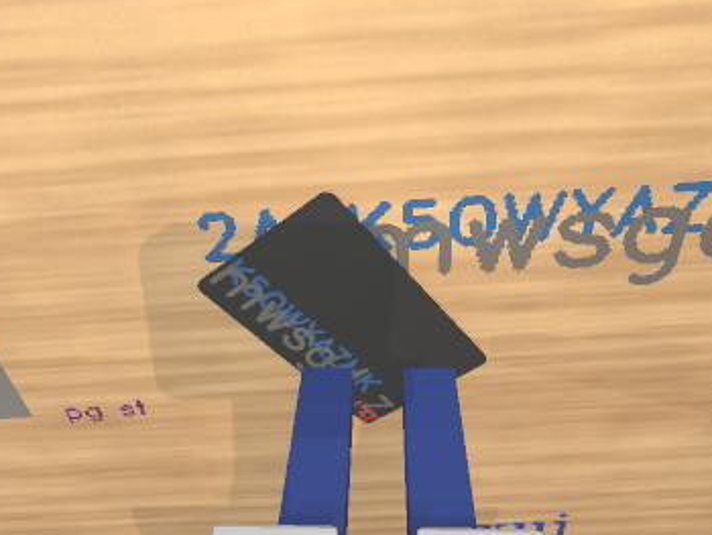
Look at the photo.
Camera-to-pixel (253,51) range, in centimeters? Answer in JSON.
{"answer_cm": 13}
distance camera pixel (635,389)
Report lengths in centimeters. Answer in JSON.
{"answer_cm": 20}
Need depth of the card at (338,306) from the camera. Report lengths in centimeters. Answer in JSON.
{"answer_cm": 17}
